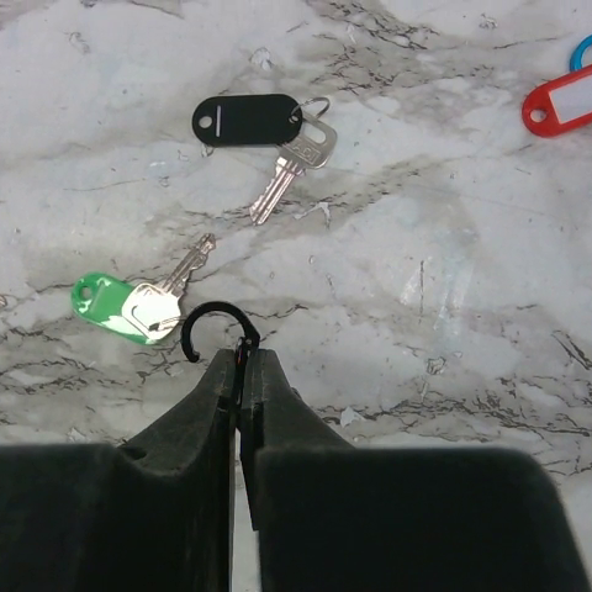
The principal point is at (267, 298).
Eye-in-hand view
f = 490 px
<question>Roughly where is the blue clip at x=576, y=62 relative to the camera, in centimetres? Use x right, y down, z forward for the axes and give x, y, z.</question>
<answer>(12.8, -9.8, 19.9)</answer>
